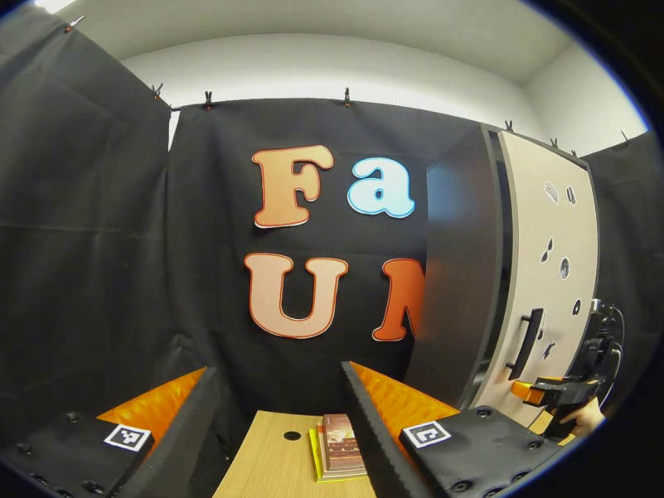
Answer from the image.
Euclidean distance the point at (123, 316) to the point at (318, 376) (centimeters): 68.4
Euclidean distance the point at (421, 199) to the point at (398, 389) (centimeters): 87.2
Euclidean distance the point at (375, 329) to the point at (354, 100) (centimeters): 97.5
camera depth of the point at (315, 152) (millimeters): 881
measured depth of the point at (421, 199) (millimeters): 891
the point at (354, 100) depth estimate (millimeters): 909
